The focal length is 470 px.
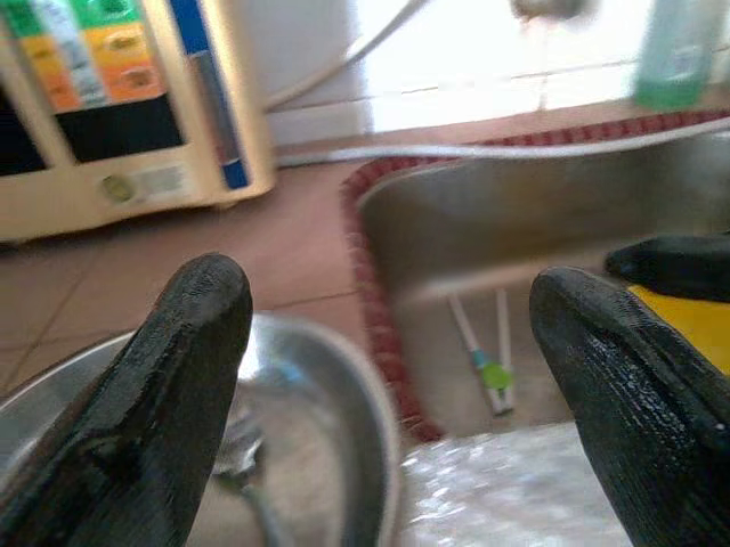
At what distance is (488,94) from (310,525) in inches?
17.45

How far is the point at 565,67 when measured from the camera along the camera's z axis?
1.557 feet

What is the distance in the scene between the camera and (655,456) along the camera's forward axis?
6.4cm

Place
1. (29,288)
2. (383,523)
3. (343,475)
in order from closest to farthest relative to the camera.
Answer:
(383,523) → (343,475) → (29,288)

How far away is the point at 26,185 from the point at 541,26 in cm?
45.9

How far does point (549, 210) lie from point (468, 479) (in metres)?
0.36

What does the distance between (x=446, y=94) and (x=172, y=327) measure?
453mm

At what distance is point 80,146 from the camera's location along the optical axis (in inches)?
11.16

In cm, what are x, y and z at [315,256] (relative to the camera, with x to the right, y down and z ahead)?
(-3.6, -1.0, 30.0)

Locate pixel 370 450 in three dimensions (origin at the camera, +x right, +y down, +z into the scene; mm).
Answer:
(0, 62, 160)

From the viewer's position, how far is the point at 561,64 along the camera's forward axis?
0.47 meters

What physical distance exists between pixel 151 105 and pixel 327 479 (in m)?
0.24

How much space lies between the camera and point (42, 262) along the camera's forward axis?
316 millimetres

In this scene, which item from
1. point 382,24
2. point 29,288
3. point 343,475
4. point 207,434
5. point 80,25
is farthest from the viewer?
point 382,24

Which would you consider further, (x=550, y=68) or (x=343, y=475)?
(x=550, y=68)

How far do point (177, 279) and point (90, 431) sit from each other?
0.04m

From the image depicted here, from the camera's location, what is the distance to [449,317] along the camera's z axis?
452 millimetres

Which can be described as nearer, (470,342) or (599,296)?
(599,296)

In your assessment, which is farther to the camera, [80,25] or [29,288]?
[29,288]

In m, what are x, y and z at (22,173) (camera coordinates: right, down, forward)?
(-0.218, -0.062, 0.286)

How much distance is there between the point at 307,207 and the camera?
0.35m

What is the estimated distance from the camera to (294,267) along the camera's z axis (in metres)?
0.29

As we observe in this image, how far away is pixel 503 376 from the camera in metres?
0.40
